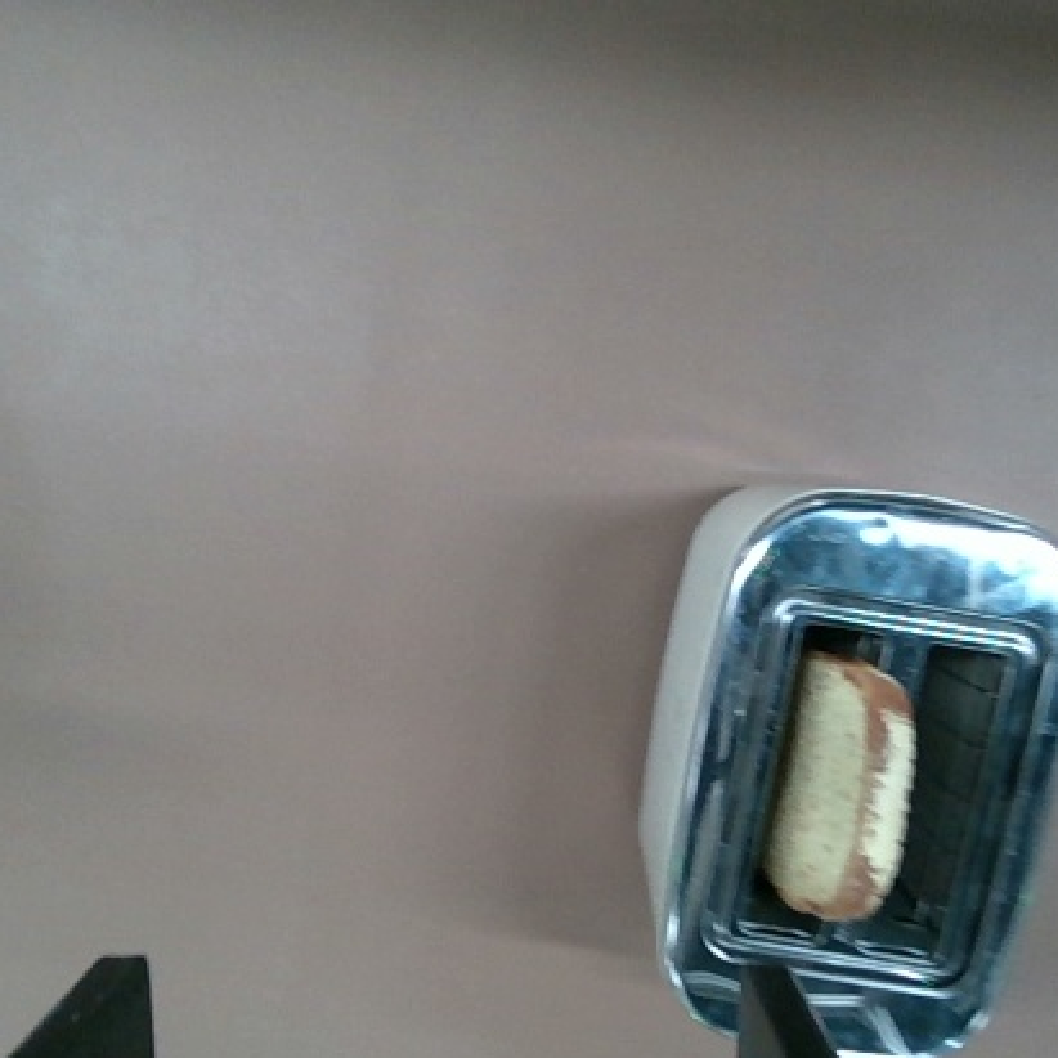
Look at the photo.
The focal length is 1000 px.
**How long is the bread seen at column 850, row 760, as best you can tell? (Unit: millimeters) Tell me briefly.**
close to 104 mm

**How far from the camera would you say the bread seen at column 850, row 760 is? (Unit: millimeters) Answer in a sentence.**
I'd say 391 mm.

